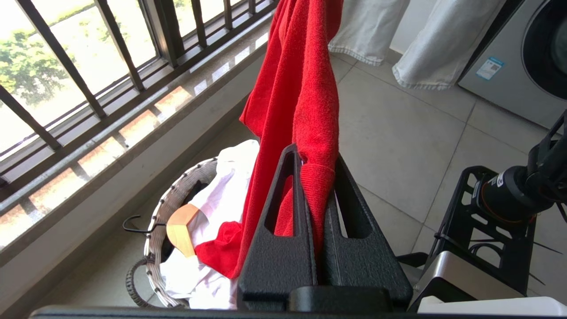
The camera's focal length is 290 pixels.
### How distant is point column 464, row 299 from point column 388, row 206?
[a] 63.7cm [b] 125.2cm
a

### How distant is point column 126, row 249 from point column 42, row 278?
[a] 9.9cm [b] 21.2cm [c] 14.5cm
b

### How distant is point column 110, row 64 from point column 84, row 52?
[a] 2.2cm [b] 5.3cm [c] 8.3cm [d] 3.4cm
c

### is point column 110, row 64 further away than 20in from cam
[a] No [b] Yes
b

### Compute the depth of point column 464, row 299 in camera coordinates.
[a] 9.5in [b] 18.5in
b

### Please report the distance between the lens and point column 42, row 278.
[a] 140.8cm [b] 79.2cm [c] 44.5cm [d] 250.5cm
b

